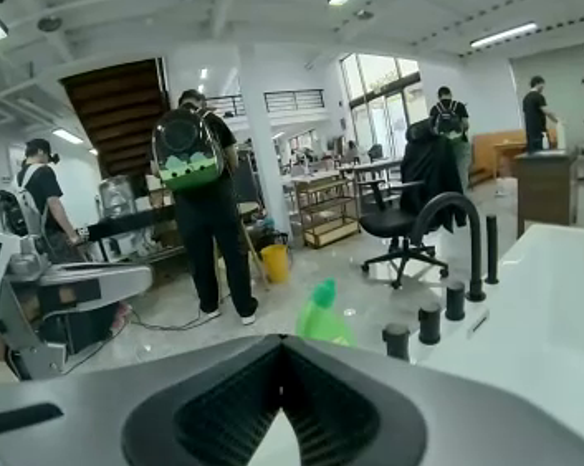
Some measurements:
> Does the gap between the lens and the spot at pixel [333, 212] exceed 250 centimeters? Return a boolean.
True
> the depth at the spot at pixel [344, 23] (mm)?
2910 millimeters.
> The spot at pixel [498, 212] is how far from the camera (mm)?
2580 millimeters.
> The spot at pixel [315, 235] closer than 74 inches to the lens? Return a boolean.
False
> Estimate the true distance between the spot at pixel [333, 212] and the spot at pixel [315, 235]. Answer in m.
0.680 meters.
